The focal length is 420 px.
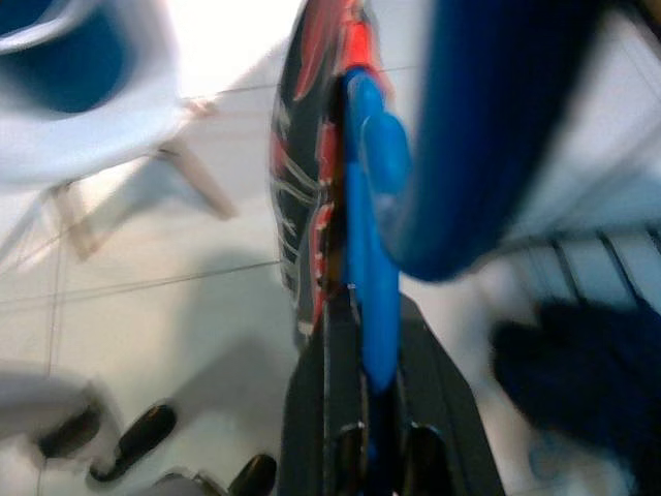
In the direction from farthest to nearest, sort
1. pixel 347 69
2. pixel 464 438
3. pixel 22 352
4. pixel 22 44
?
pixel 22 352 → pixel 22 44 → pixel 347 69 → pixel 464 438

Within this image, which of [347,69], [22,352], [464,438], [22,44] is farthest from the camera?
[22,352]

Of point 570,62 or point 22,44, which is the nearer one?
point 570,62

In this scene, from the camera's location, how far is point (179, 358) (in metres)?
0.831

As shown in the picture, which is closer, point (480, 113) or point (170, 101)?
point (480, 113)

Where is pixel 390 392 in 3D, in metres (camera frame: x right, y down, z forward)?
(0.010, 0.026, 0.070)

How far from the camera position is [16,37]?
1.731 ft

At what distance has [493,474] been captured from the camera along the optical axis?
0.202 ft

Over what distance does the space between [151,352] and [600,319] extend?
86.5cm

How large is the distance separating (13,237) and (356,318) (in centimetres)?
113.0

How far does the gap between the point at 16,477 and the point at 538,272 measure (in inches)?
42.24

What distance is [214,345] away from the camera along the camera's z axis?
2.760ft

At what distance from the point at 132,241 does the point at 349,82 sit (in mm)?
920

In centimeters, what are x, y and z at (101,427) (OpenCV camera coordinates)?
(-37.0, 30.6, 66.3)

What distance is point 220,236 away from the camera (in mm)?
919

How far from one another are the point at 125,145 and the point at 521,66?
27.37 inches

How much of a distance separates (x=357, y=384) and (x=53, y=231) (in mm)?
1085

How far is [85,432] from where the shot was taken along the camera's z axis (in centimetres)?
60.8

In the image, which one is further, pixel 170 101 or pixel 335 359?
pixel 170 101

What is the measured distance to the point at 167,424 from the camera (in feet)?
2.563

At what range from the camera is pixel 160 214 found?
0.935m

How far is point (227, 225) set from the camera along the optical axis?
92.8 cm

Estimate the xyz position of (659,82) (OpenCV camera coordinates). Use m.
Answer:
(0.832, -0.392, 1.054)
